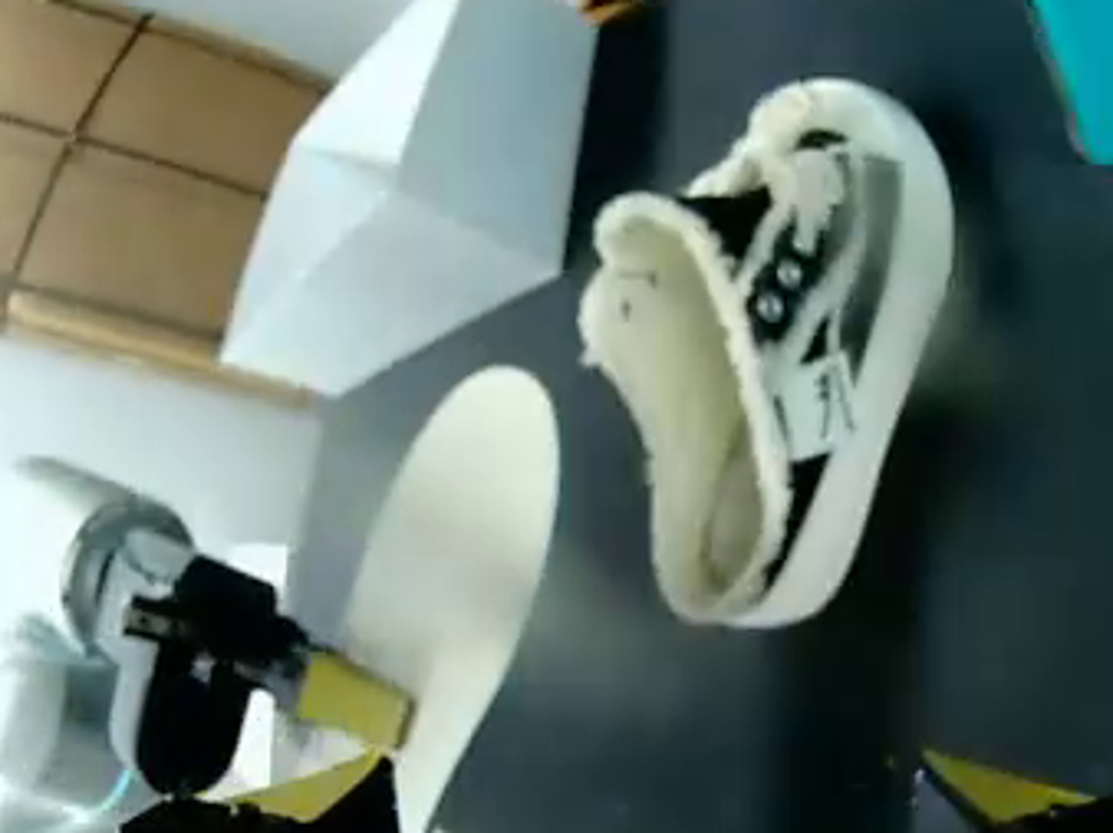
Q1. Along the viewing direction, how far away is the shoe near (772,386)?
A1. 232 millimetres

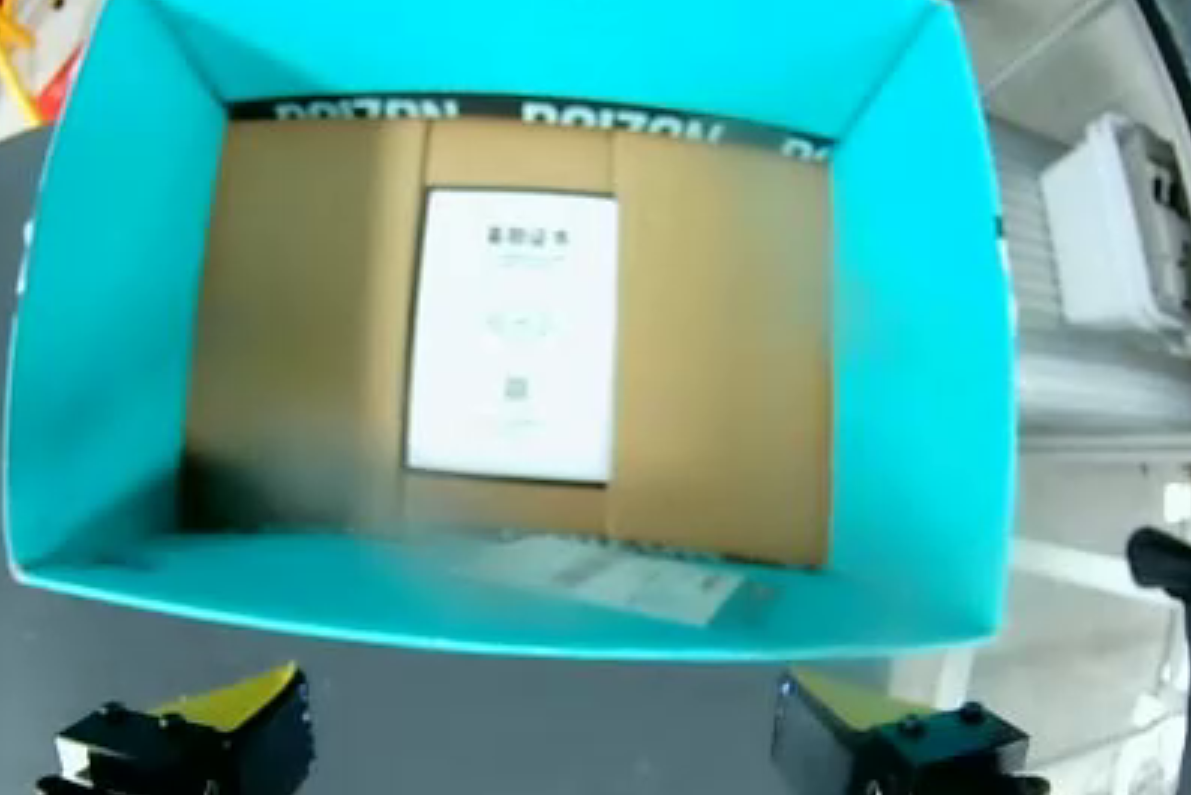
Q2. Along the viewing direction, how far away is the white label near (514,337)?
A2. 345 millimetres

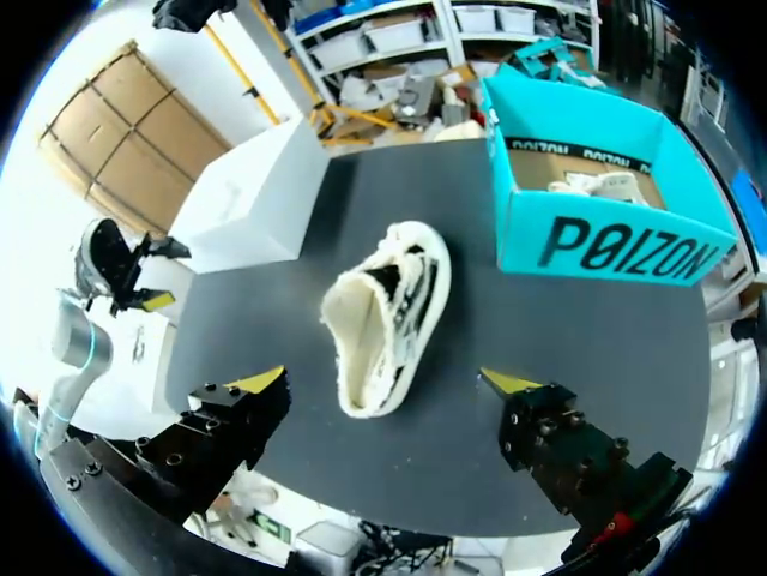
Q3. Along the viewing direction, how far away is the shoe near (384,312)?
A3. 233 millimetres

